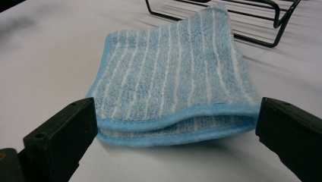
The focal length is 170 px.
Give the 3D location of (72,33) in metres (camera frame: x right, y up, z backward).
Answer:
(-0.164, 0.108, -0.306)

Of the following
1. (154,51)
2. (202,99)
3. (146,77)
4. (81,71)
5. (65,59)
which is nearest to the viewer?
(202,99)

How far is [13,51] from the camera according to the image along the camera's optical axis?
1.036 ft

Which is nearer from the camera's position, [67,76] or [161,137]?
[161,137]

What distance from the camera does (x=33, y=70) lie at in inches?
10.14

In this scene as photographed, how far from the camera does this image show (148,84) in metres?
0.173

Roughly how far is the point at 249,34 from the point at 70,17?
1.155 ft

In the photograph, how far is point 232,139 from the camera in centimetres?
13.2

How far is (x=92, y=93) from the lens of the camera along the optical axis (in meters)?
0.178

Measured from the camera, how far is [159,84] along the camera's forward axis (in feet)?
0.561

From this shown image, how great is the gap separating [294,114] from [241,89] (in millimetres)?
77

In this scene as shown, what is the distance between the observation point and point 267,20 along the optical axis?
0.209 meters

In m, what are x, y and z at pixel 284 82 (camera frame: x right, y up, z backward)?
(0.115, 0.008, -0.153)

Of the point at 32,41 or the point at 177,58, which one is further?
the point at 32,41

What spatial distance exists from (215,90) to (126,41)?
130 millimetres

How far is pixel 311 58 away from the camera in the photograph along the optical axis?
0.531ft

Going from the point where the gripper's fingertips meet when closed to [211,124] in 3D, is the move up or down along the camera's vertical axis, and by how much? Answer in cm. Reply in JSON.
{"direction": "down", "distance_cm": 2.0}

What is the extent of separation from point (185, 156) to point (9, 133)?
20.1 cm

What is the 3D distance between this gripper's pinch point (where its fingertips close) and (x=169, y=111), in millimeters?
39

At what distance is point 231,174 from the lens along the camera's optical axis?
11.8cm

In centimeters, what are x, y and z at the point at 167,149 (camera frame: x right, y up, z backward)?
(0.6, -5.0, -13.9)

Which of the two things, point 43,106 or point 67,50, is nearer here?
point 43,106

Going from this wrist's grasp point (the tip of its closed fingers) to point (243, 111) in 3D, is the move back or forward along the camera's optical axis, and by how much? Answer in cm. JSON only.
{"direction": "back", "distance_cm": 1.9}

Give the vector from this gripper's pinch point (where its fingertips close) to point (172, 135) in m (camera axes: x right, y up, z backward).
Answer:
(0.000, -0.030, -0.022)

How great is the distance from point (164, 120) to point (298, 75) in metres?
0.134

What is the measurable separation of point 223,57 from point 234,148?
0.089m

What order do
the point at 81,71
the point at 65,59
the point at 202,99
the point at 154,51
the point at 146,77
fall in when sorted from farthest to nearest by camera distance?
the point at 65,59 → the point at 81,71 → the point at 154,51 → the point at 146,77 → the point at 202,99
